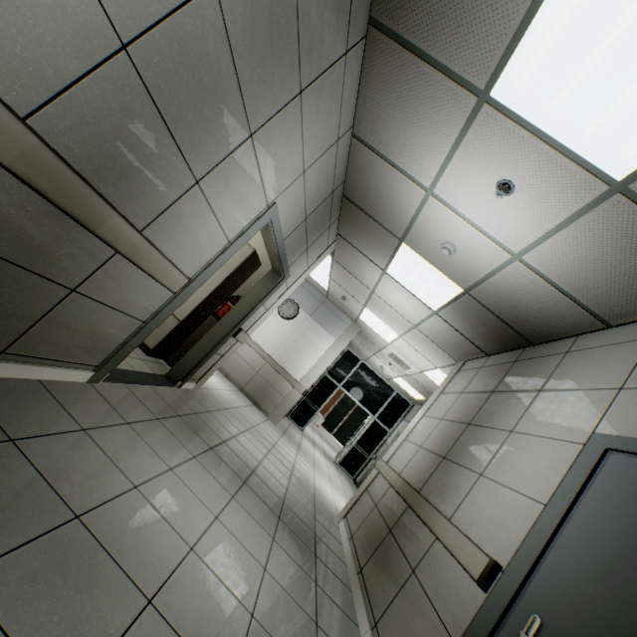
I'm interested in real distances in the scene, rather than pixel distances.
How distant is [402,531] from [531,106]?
3.69 meters

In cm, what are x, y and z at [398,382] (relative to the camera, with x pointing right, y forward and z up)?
(259, 1028, -207)

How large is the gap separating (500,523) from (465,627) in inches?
26.3

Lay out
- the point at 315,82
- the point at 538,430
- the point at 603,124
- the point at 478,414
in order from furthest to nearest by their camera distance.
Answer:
the point at 478,414, the point at 538,430, the point at 315,82, the point at 603,124

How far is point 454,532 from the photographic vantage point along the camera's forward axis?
247 cm

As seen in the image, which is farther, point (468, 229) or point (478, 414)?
point (478, 414)

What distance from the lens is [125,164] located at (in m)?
1.58

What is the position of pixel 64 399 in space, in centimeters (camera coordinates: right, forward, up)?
(-170, 213, -54)

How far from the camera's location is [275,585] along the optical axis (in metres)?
2.22

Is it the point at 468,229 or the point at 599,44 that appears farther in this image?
the point at 468,229

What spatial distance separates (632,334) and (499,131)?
1.90 m

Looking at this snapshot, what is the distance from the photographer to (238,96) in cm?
183

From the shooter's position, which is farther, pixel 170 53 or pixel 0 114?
pixel 170 53

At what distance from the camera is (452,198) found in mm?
2926

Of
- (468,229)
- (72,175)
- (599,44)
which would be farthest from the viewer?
(468,229)

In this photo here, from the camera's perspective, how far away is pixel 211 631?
1.51 meters

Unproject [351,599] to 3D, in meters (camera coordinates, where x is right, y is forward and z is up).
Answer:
(0.31, 2.98, -2.63)

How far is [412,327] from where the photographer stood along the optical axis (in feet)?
19.6

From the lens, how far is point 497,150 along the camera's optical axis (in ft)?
7.54

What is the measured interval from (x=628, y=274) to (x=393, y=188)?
209 cm

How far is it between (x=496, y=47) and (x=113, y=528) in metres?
3.32

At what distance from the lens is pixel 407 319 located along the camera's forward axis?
231 inches

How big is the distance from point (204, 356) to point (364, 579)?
10.1ft
